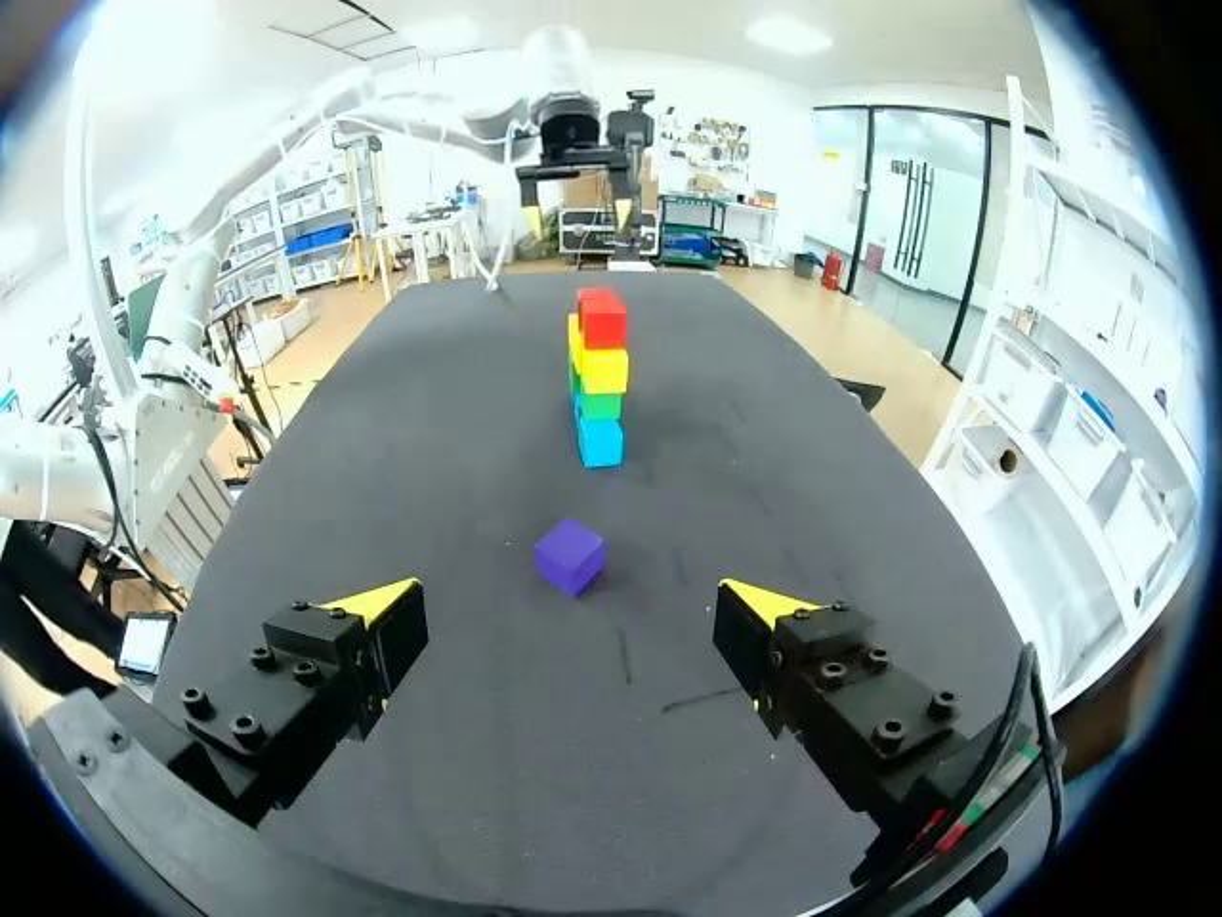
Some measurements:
| width of the purple cube @ (569, 554) in scene | 38 millimetres |
